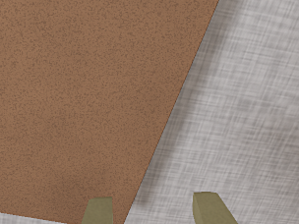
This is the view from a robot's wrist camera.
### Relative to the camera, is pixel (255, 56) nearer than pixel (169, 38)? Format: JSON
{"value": false}

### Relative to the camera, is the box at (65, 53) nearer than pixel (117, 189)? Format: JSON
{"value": true}

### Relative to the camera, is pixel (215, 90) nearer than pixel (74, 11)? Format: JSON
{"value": false}

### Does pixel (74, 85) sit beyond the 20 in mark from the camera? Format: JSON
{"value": false}

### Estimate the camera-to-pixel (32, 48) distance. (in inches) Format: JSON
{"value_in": 8.0}

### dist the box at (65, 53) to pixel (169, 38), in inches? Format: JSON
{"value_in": 2.3}

